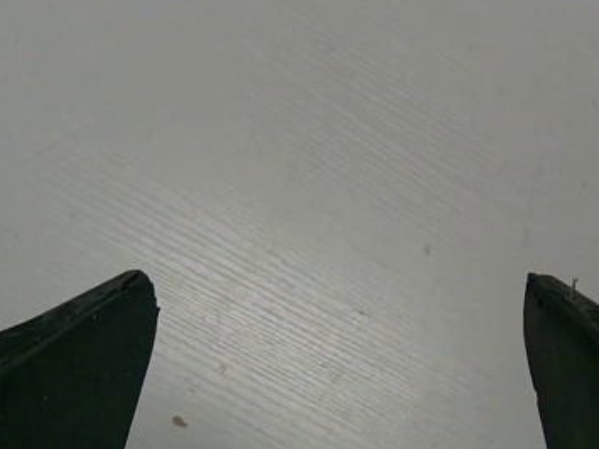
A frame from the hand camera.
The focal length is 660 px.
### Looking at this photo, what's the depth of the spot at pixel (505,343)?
354 millimetres

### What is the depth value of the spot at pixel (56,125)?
325 millimetres

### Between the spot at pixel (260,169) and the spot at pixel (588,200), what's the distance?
203 millimetres

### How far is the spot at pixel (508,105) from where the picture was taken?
396 millimetres

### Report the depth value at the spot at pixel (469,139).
383 millimetres

